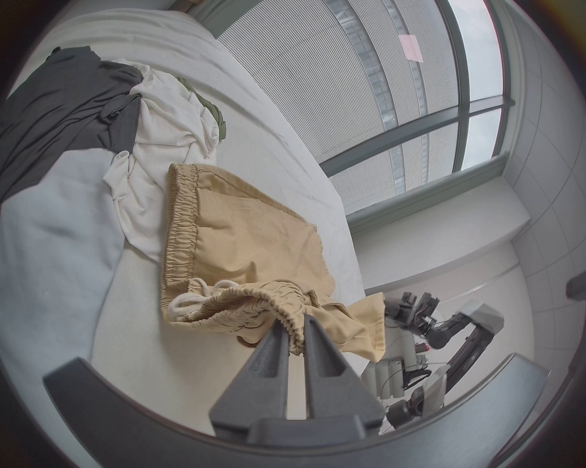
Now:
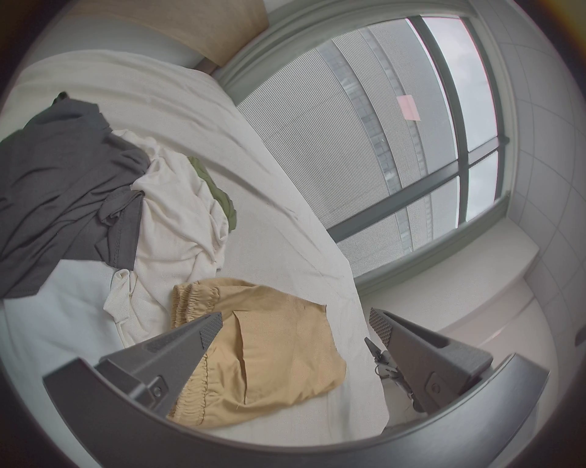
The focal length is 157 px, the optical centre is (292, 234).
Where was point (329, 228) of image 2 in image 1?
[320, 163]
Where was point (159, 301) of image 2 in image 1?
[156, 181]
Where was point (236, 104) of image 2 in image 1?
[217, 36]
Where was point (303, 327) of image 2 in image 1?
[296, 235]
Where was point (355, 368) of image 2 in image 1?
[346, 289]
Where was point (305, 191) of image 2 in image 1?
[296, 123]
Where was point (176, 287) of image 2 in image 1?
[171, 166]
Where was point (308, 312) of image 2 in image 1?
[299, 226]
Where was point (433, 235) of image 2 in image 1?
[427, 181]
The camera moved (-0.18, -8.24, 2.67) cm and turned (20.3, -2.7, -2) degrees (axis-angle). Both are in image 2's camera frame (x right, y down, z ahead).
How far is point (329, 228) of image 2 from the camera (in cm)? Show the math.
Match in image 1: (320, 163)
Lens distortion: small
Corrected for the turn = (320, 163) rotated by (-20.3, 2.7, 2) degrees = (326, 224)
Parallax in y = 224 − 228 = -4 px, too small to triangulate
Estimated depth ≈ 153.8 cm
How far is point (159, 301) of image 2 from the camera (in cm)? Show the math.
Match in image 1: (156, 181)
Lens distortion: too large to triangulate
Estimated depth ≈ 12.7 cm
